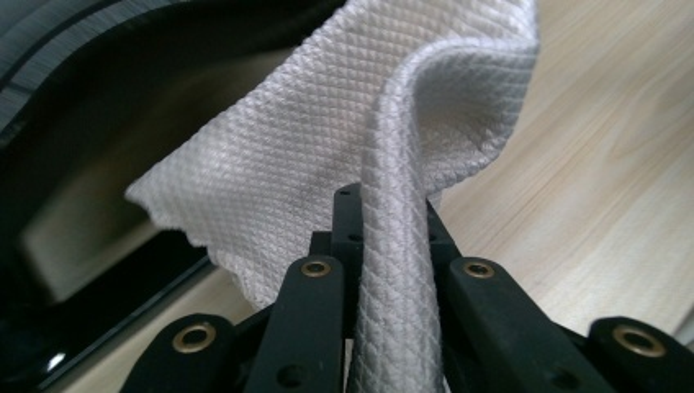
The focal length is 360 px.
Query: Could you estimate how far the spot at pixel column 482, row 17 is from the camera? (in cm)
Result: 9.9
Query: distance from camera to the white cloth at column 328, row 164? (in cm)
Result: 14.6
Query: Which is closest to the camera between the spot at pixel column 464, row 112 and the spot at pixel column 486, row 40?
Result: spot at pixel column 486, row 40
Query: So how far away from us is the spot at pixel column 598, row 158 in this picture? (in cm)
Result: 19.0
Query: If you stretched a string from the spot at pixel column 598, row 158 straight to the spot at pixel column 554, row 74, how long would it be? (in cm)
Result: 6.0
